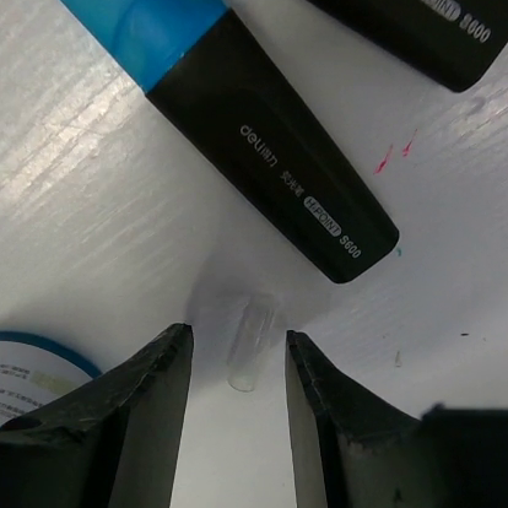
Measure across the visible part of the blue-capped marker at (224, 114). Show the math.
Real span ≈ 2.6 cm
Opposite edges: (193, 143), (276, 68)
Span in the image = √((276 - 193)² + (143 - 68)²) = 112 px
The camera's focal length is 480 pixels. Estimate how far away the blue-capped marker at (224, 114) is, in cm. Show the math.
Depth = focal length × real span / span in the image = 480 × 2.6 / 112 = 11.1 cm
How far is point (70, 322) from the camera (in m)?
0.154
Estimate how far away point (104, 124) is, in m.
0.125
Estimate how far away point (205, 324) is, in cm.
15.6
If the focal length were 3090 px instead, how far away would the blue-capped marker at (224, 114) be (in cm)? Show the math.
Depth = focal length × real span / span in the image = 3090 × 2.6 / 112 = 71.7 cm
